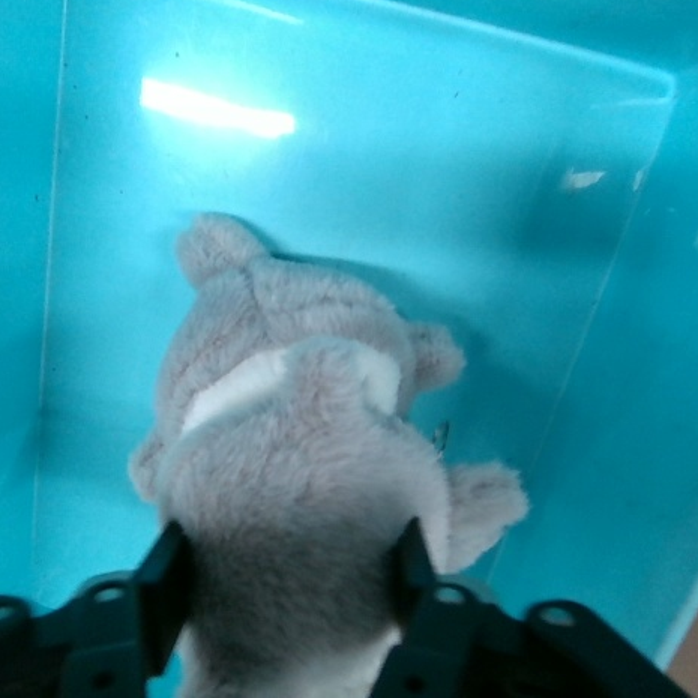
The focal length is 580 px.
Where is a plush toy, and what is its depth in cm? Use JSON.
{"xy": [290, 466], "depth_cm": 13.4}
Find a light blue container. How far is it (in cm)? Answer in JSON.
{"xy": [557, 164], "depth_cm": 21.5}
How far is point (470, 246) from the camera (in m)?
0.227
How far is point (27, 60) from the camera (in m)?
0.191
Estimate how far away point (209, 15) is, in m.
0.203
